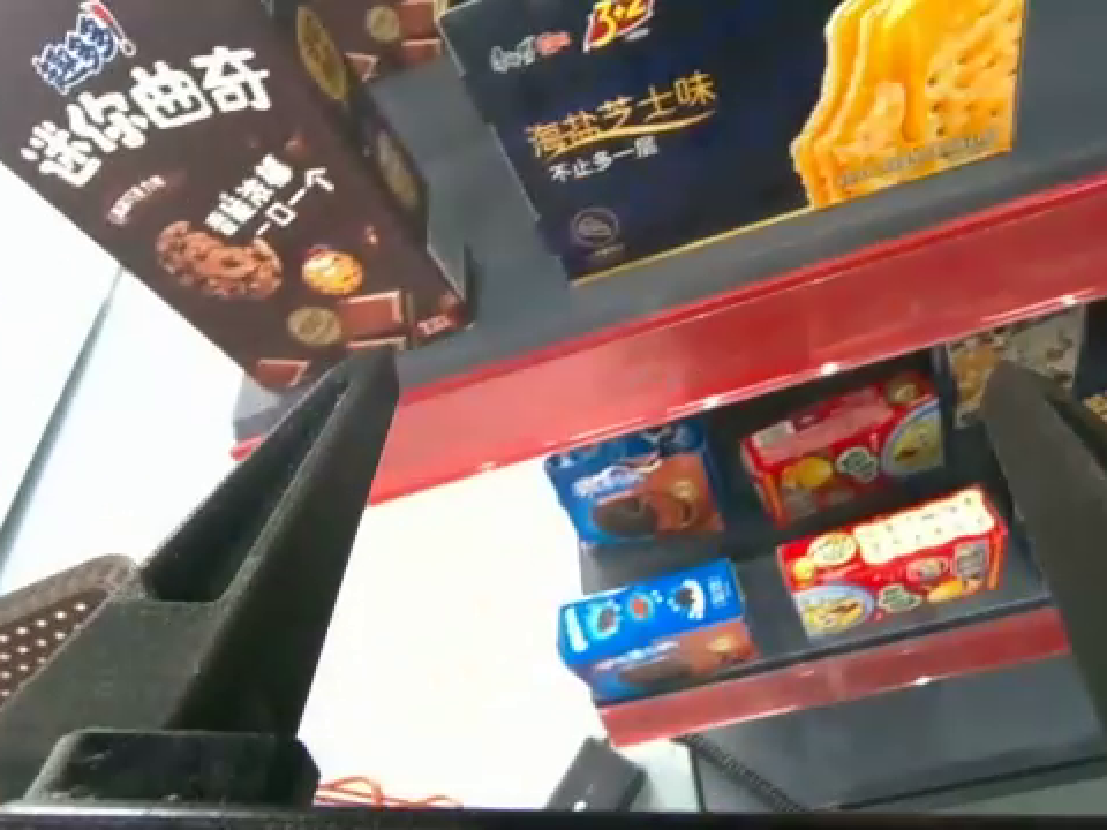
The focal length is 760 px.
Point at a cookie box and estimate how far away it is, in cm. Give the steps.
Location: (653, 635)
Edge pixels: (564, 659), (744, 610)
Span in the image = √((744 − 564)² + (659 − 610)²) = 187 px
Real span ≈ 12.9 cm
Distance from the camera = focal length × real span ÷ span in the image = 760 × 12.9 ÷ 187 = 52.4 cm
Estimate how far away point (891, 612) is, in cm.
52.7
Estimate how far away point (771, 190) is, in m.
0.24
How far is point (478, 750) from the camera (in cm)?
108.0
